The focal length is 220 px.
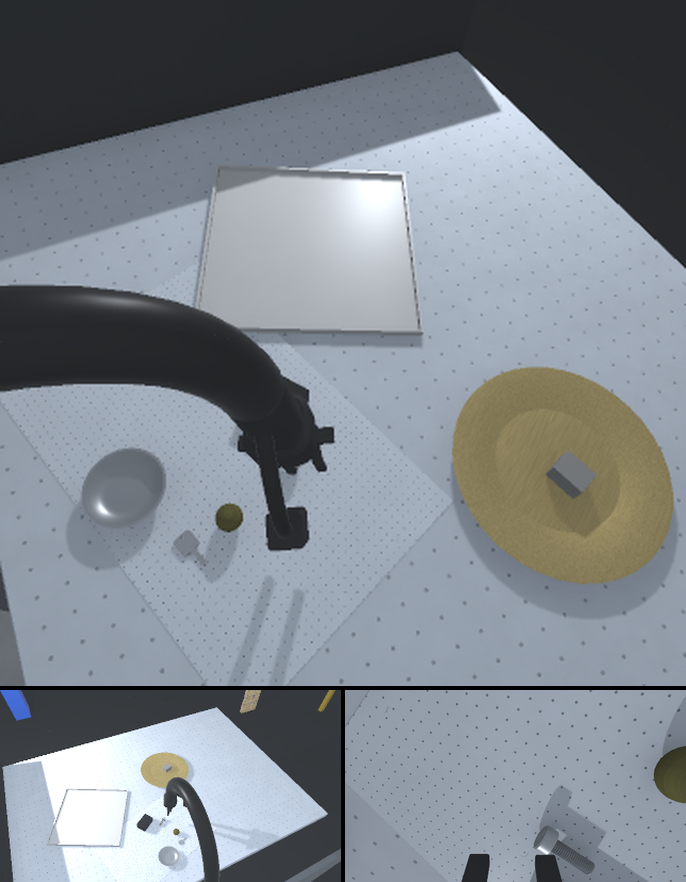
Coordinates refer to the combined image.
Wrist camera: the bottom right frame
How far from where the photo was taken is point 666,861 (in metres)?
0.15

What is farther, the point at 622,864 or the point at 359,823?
the point at 359,823

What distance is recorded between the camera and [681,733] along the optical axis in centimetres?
12.2

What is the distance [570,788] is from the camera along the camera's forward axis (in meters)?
0.15

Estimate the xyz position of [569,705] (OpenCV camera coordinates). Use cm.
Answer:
(3.1, -4.7, 12.7)

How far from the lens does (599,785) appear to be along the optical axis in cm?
14.2

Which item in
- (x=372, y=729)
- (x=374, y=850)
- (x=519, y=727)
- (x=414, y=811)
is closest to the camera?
(x=519, y=727)

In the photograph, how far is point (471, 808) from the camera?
168mm

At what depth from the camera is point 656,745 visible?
12.6 centimetres

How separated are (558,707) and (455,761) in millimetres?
79

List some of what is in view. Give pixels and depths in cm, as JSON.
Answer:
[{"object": "bolt", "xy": [563, 851], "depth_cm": 15.1}, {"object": "ball", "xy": [680, 774], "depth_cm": 10.5}]

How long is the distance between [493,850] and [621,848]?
0.10 meters

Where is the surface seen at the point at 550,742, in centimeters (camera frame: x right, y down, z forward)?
(2.2, -2.7, 13.7)

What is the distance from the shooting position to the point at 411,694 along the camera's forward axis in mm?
143

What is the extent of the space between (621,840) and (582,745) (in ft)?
0.24

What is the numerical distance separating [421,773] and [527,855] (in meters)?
0.10

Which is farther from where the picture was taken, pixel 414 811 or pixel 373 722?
pixel 414 811

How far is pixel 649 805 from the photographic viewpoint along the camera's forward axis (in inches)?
5.53
